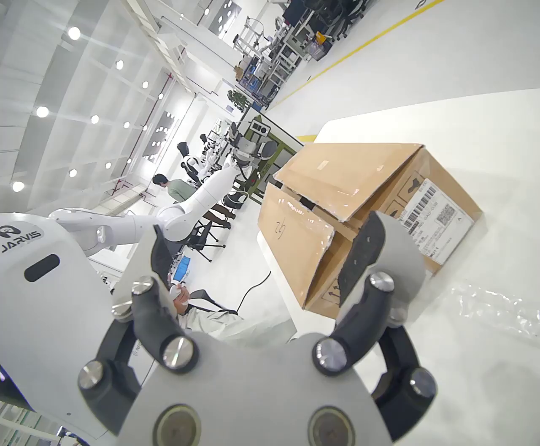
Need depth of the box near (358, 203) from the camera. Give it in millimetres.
235 millimetres

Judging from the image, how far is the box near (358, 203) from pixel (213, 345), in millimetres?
224 millimetres

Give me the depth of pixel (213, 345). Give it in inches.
2.3 inches

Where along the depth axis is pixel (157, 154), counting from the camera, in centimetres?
569.6 centimetres

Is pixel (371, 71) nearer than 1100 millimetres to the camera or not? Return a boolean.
false

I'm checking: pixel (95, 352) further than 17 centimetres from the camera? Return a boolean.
true

